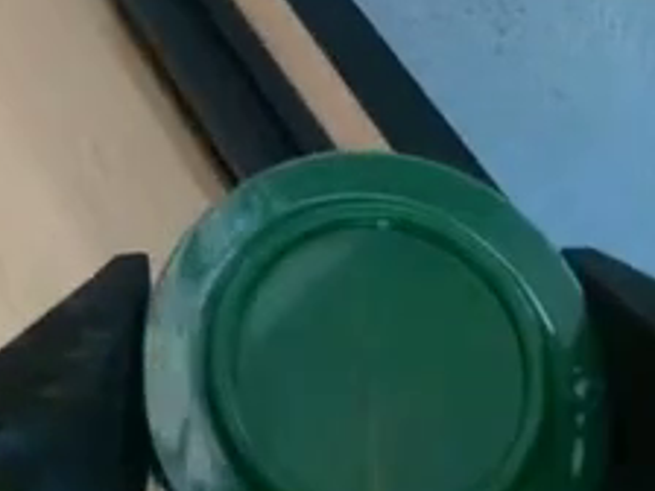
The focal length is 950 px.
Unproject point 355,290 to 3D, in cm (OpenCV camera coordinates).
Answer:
(0.2, 0.4, 8.5)

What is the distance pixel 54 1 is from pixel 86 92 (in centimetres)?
2.5

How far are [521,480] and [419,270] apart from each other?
19 mm

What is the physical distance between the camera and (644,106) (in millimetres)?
1133

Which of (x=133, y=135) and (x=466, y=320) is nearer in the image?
(x=466, y=320)

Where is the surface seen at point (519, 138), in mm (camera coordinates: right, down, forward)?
(215, -123, 1099)

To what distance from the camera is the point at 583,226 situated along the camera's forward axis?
1072mm

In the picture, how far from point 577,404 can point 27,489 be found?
0.158ft

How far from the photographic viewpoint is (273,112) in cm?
19.0

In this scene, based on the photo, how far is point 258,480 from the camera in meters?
0.081

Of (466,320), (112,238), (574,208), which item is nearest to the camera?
(466,320)

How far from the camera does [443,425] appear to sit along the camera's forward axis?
0.273 ft

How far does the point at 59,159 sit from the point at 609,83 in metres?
1.031

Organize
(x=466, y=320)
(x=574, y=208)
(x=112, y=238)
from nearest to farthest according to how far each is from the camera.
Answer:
(x=466, y=320) < (x=112, y=238) < (x=574, y=208)

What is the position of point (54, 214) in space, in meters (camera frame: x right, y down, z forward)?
(-0.056, -0.006, 0.194)

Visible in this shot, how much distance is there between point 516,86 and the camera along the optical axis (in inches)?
44.15

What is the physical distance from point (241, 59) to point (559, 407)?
0.406 feet

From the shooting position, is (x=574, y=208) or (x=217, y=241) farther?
(x=574, y=208)

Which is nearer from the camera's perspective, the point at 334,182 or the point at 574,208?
the point at 334,182

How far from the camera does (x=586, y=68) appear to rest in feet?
3.744

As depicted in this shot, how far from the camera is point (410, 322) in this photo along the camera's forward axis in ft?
0.278

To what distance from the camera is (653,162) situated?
110.9 centimetres

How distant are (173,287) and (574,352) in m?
0.036
